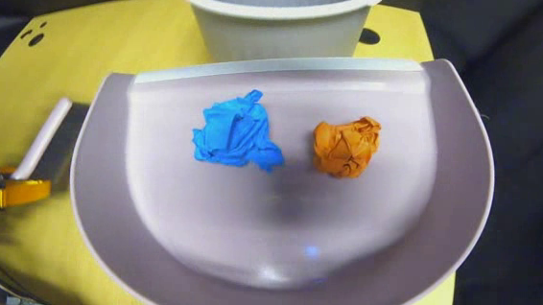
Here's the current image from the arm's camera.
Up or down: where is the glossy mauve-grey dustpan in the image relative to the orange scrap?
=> Down
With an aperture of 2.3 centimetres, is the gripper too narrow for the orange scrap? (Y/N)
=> Y
